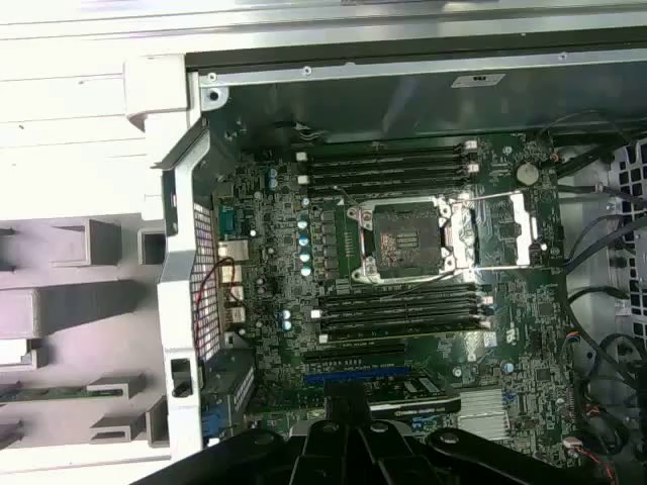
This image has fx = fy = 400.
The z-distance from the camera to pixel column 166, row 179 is 22.2 centimetres.
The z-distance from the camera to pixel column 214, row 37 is 38.0 centimetres.
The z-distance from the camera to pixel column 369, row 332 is 35.6 centimetres.
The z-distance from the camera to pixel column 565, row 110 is 31.9 centimetres.
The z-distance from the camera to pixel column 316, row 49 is 21.0 centimetres.
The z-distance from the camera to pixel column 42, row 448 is 36.2 centimetres.
